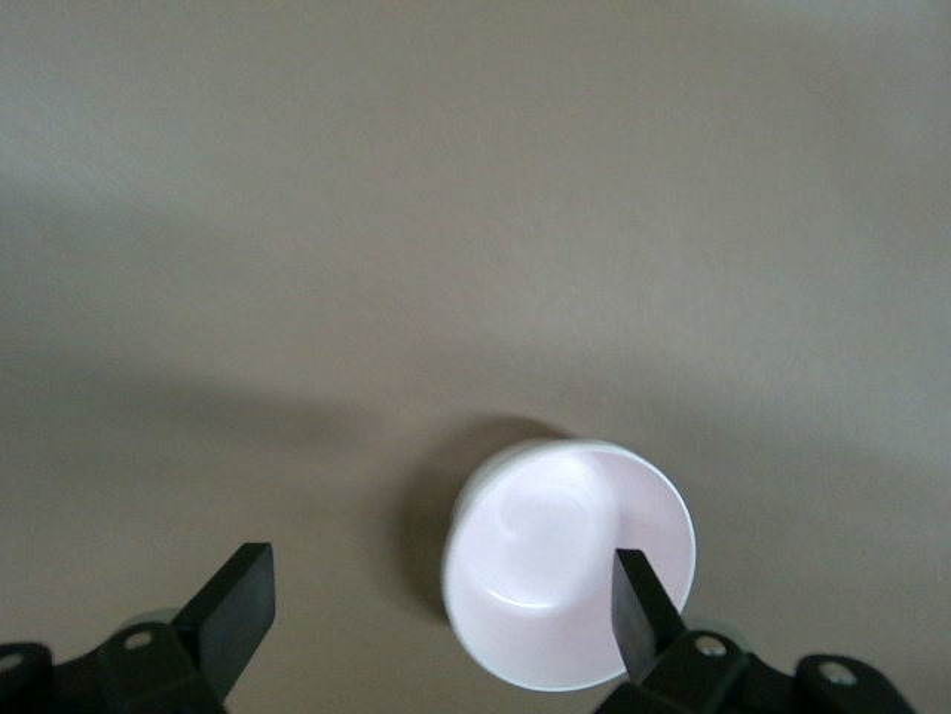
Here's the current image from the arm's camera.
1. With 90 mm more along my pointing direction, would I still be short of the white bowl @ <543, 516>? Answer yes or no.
Yes.
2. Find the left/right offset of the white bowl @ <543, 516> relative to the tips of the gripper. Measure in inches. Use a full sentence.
To line the gripper up with the white bowl @ <543, 516>, it needs to move 1.6 in to the right.
